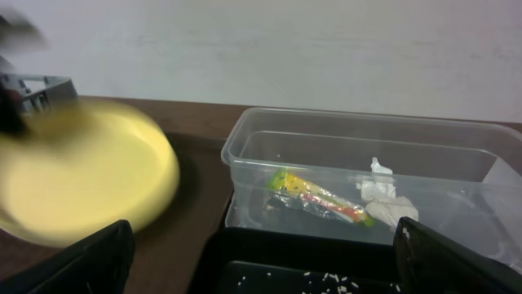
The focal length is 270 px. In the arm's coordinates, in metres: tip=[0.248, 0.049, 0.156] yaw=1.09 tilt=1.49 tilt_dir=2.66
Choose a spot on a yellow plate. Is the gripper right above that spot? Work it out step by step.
Yellow plate: at (90, 174)
Going straight down, the gripper lands: below the image
Error right in the image ≈ -0.206 m
Error up in the image ≈ 0.190 m
Image right, in the arm's axes = (cos(yaw), sin(yaw)) = (cos(1.09), sin(1.09)) = (0.462, 0.887)
Image up, in the arm's axes = (-sin(yaw), cos(yaw)) = (-0.887, 0.462)
Move = error right × image right + error up × image up = -0.206 × (0.462, 0.887) + 0.190 × (-0.887, 0.462) = (-0.264, -0.095) m
Target = tip + move = (0.248, 0.049) + (-0.264, -0.095) = (-0.016, -0.046) m
Length of the move = √((-0.264)² + (-0.095)²) = 0.281 m
Lined up (within 0.02 m)? 0.281 ≥ 0.02, so no
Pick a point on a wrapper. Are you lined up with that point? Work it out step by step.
Wrapper: at (302, 195)
Going straight down, the gripper lands: below the image
Error right in the image ≈ 0.042 m
Error up in the image ≈ 0.155 m
Image right, in the arm's axes = (cos(yaw), sin(yaw)) = (cos(1.09), sin(1.09)) = (0.462, 0.887)
Image up, in the arm's axes = (-sin(yaw), cos(yaw)) = (-0.887, 0.462)
Move = error right × image right + error up × image up = 0.042 × (0.462, 0.887) + 0.155 × (-0.887, 0.462) = (-0.118, 0.109) m
Target = tip + move = (0.248, 0.049) + (-0.118, 0.109) = (0.130, 0.158) m
Length of the move = √((-0.118)² + 0.109²) = 0.161 m
Lined up (within 0.02 m)? 0.161 ≥ 0.02, so no
